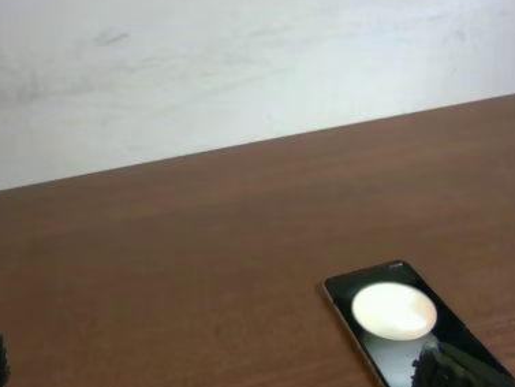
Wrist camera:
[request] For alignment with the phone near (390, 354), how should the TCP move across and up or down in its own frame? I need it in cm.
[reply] The in-plane displacement from the gripper axis to the phone near (390, 354) amounts to 11.1 cm right and 14.0 cm down.
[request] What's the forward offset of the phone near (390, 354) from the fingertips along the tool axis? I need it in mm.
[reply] About 145 mm.
